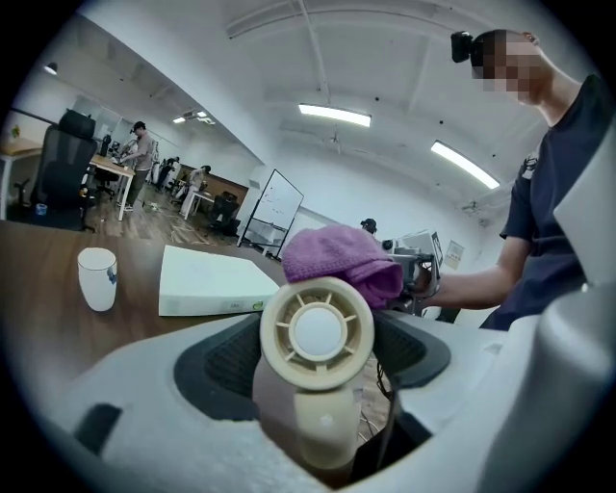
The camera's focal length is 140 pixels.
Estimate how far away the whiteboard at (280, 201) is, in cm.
273.5
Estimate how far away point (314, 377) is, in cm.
6.3
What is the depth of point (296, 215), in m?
3.45
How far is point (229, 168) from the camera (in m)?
3.69
